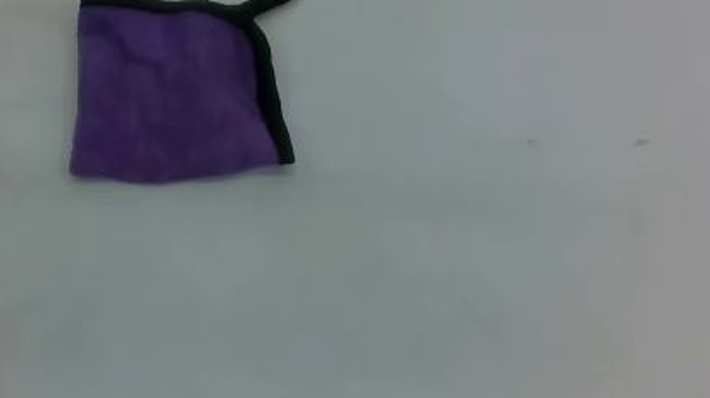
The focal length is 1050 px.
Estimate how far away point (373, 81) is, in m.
0.584
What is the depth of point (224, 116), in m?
0.557
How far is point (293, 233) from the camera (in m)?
0.537
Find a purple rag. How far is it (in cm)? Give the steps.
Position in the image: (180, 102)
Edges: (80, 79), (274, 79)
Apparent span = 274 - 80 = 194 px
Real span ≈ 10.6 cm
Distance = focal length * real span / apparent span = 1050 * 10.6 / 194 = 57.4 cm
